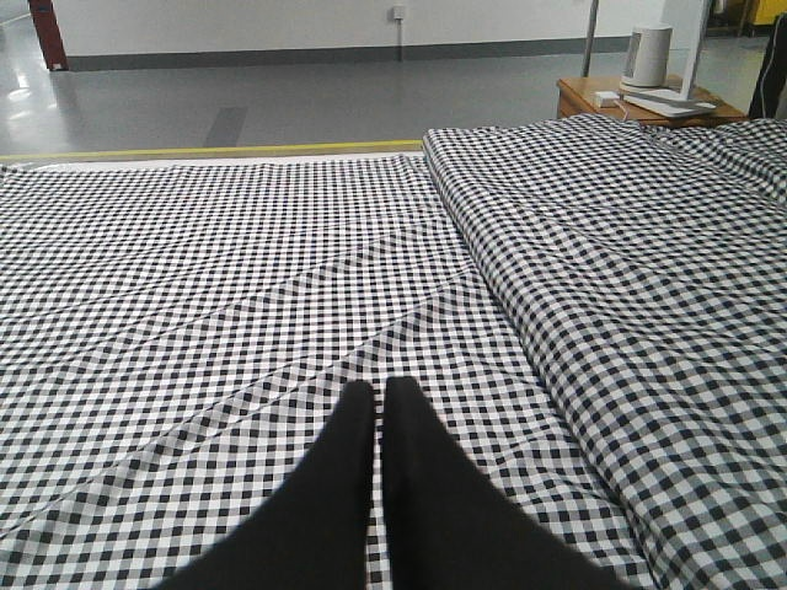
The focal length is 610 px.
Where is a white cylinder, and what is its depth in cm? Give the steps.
Position in the image: (648, 48)
Edges: (628, 52), (668, 57)
Size in the image = sqrt((668 - 628)**2 + (57 - 52)**2) = 40 px
Physical size ~ 11.7 cm
Distance from the camera = focal length * physical size / size in the image = 610 * 11.7 / 40 = 178.4 cm
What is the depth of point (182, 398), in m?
0.754
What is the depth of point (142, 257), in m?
1.075
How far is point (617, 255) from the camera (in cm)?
86.5
